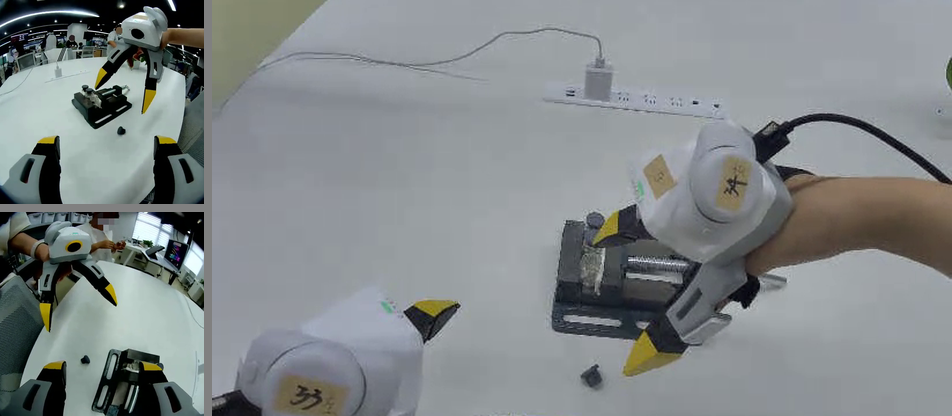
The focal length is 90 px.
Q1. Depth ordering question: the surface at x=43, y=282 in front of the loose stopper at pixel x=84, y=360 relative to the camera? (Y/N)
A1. Y

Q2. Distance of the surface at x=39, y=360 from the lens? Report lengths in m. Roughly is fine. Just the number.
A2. 0.15

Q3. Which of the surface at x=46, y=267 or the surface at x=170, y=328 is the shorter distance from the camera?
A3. surface at x=46, y=267

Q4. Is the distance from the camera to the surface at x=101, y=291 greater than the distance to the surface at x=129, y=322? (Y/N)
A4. N

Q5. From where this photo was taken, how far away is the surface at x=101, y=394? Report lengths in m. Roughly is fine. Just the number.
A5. 0.12

